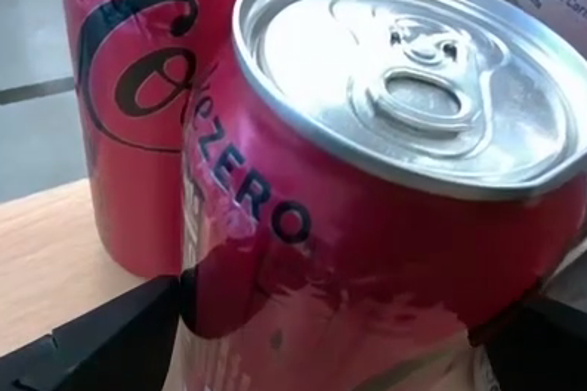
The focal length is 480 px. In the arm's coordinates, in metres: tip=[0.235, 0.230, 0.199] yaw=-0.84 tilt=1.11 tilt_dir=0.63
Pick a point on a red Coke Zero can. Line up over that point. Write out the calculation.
Red Coke Zero can: pixel (376, 255)
Going straight down, the gripper lands at: (334, 299)
Offset right in the picture ≈ -0.007 m (measured parallel to the ground, though from here the point appears right of the landing spot)
Offset up in the picture ≈ -0.020 m (measured parallel to the ground, though from here the point appears above the landing spot)
Picture right, in the arm's axes = (cos(yaw), sin(yaw)) = (cos(-0.84), sin(-0.84)) = (0.667, -0.745)
Picture up, in the arm's axes = (-sin(yaw), cos(yaw)) = (0.745, 0.667)
Move = offset right × picture right + offset up × picture up = -0.007 × (0.667, -0.745) + (-0.020) × (0.745, 0.667) = (-0.020, -0.008) m
Target = tip + move = (0.235, 0.230) + (-0.020, -0.008) = (0.215, 0.222) m
Length of the move = √((-0.020)² + (-0.008)²) = 0.022 m
Lined up already (within 0.02 m)? 0.022 ≥ 0.02, so no
